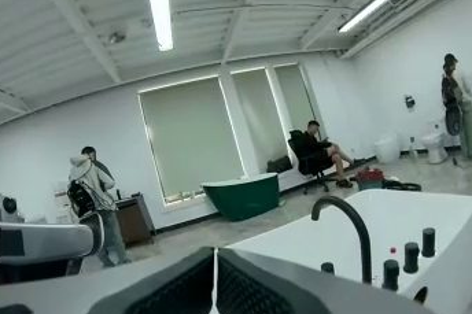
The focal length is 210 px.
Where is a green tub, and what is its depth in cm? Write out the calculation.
Pixel: (244, 194)
Opposite edges: (213, 203), (279, 192)
Size in pixels = √((279 - 213)² + (203 - 192)²) = 67 px
Real size ≈ 105.2 cm
Depth = focal length · real size / size in pixels = 210 · 105.2 / 67 = 329.7 cm
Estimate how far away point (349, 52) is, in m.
3.895
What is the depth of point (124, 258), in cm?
225.1
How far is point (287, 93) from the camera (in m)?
4.072
